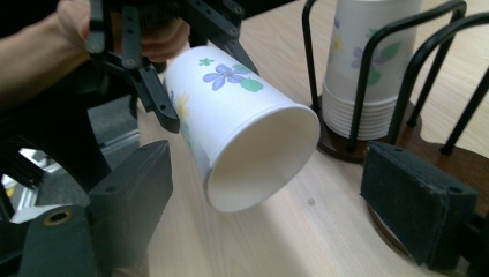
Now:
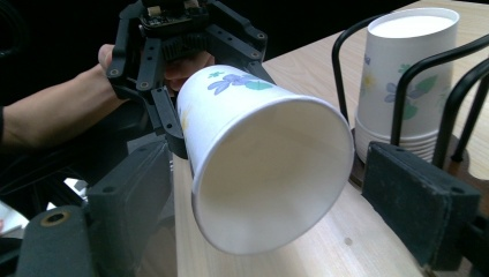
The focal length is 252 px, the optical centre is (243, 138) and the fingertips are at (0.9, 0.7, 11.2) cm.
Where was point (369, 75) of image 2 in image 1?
[338, 40]
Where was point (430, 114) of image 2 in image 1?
[392, 80]
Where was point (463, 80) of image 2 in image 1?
[423, 47]
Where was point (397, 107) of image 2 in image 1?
[362, 74]
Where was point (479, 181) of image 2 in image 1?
[428, 144]
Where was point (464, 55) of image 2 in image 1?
[427, 21]
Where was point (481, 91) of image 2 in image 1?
[438, 59]
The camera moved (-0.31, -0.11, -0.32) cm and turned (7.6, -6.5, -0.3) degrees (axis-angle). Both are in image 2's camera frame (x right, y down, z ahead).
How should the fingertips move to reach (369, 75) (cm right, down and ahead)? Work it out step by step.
Match in image 1: (338, 40)
Lens distortion: small
Corrected for the turn = (338, 40) rotated by (-7.6, 6.5, 0.3) degrees = (368, 74)
Parallax in x = 368 - 369 = -1 px, too small to triangulate
Depth by eye ≈ 19.3 cm
Right of the camera = (x - centre x) · depth / focal length = (369 - 243) · 19.3 / 252 = 9.7 cm
Down from the camera = (y - centre y) · depth / focal length = (75 - 138) · 19.3 / 252 = -4.8 cm
From the fingertips = (right, down, depth) - fingertips = (9.7, -4.8, 19.3) - (0.9, 0.7, 11.2) = (8.8, -5.5, 8.1) cm
Is that point where the fingertips would close? no
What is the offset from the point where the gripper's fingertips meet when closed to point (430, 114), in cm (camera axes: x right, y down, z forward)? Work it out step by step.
Match in image 1: (392, 80)
Lens distortion: small
Corrected for the turn = (392, 80) rotated by (-7.6, 6.5, 0.3) degrees = (430, 112)
Parallax in y = 112 - 114 = -2 px, too small to triangulate
Depth by eye ≈ 18.4 cm
Right of the camera ≈ 13.8 cm
Down from the camera ≈ -1.7 cm
From the fingertips = (right, down, depth) - fingertips = (13.8, -1.7, 18.4) - (0.9, 0.7, 11.2) = (12.9, -2.4, 7.2) cm
Is that point where the fingertips would close? no
